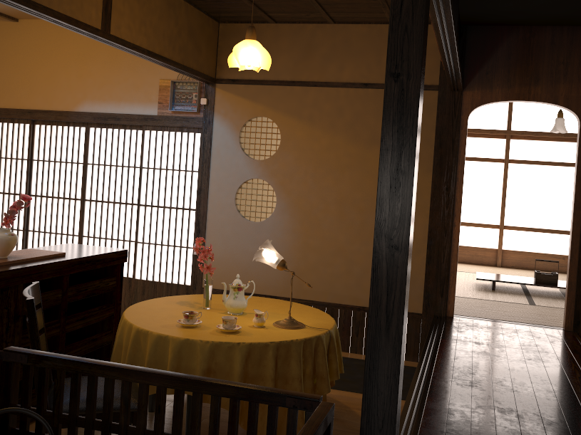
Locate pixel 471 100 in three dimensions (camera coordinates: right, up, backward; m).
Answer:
(1.59, 1.03, -5.47)

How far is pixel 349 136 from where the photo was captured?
5793mm

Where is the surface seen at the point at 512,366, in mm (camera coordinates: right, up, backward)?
(1459, -979, -4164)

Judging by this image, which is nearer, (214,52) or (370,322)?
(370,322)

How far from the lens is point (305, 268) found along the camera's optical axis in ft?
19.6

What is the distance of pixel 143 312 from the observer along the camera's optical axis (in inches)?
155

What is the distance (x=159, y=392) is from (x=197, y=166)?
20.5ft

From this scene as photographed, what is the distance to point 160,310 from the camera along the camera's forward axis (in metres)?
4.02

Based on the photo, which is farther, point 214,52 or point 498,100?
point 214,52

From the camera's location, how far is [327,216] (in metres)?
5.89

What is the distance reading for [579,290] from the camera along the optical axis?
529 centimetres

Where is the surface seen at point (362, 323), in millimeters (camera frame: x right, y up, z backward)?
(662, -973, -5832)

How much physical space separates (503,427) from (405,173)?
72.8 inches

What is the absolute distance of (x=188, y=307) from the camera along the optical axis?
4.13 meters

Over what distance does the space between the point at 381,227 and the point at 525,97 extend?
4057 millimetres

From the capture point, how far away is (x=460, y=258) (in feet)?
31.7

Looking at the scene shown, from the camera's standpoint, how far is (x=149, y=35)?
4.89 metres

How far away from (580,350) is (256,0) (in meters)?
3.78

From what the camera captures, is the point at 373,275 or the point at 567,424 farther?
the point at 567,424

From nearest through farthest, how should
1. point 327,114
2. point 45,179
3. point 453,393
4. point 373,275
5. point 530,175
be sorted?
point 373,275
point 453,393
point 327,114
point 45,179
point 530,175

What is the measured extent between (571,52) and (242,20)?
2973 mm

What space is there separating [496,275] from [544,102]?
2.94 meters

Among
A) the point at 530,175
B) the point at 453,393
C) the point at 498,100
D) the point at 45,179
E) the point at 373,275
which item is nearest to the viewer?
the point at 373,275
